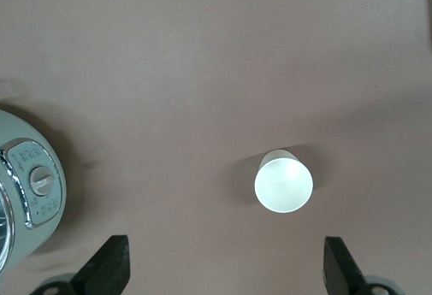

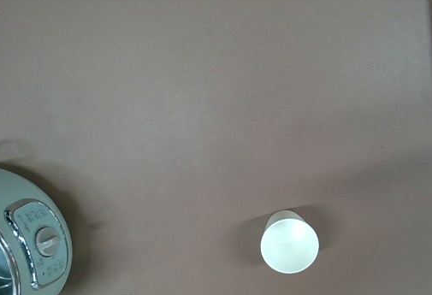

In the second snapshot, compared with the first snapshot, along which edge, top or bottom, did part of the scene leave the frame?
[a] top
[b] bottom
b
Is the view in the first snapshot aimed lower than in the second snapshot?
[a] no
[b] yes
b
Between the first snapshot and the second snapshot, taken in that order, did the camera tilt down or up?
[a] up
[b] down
a
